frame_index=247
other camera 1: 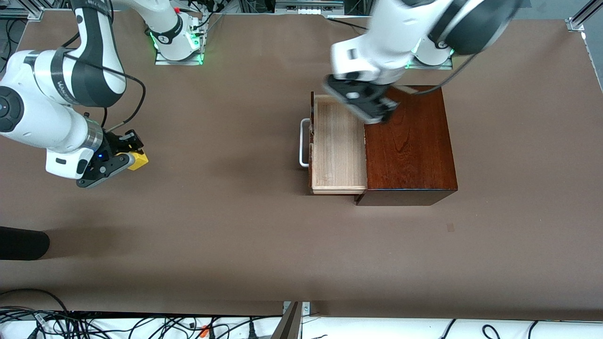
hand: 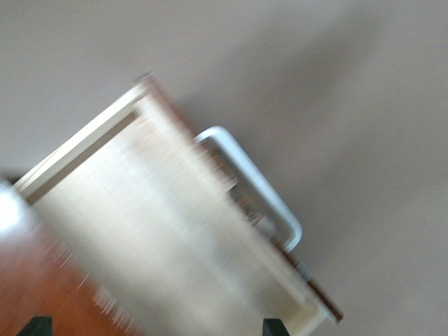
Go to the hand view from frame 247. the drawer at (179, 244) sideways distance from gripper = 8 millimetres to the right
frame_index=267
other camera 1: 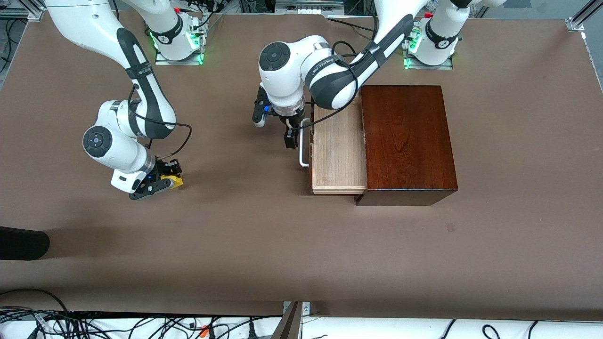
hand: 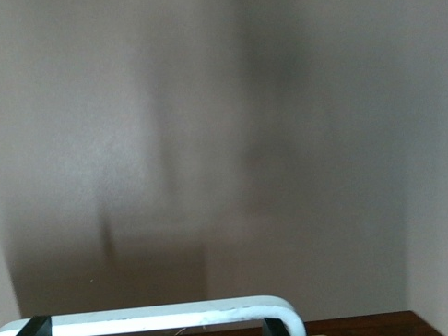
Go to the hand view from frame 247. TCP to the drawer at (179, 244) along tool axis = 251 millimetres
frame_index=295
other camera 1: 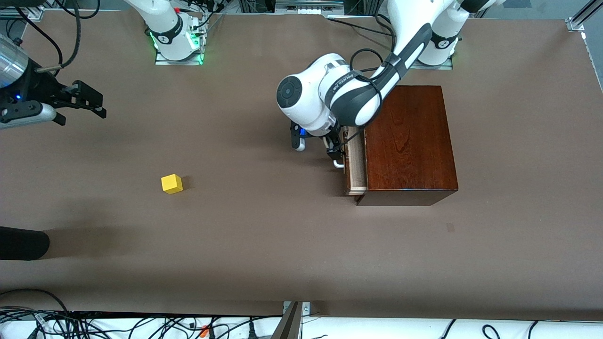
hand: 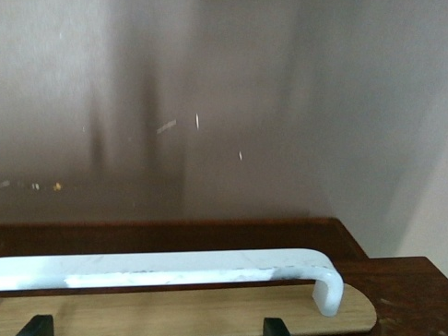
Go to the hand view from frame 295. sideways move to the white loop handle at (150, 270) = 2 millimetres to the left
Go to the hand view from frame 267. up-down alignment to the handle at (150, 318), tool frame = 5 millimetres up
